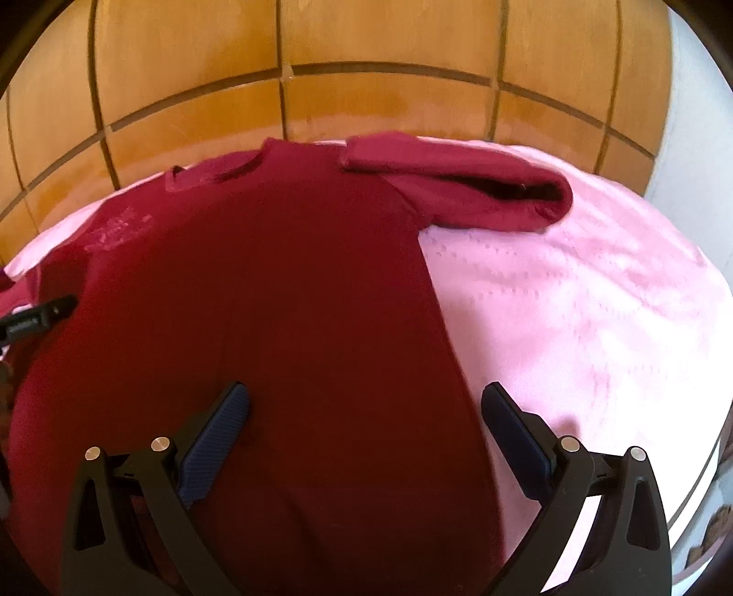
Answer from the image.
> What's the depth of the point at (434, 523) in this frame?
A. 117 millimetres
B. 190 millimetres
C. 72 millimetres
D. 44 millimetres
C
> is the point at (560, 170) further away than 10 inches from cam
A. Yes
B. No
A
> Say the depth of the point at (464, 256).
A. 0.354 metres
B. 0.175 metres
B
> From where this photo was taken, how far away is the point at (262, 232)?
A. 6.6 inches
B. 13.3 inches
A
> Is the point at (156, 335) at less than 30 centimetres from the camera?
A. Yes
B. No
A
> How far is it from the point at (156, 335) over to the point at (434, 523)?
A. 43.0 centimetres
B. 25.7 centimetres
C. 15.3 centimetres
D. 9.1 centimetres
C
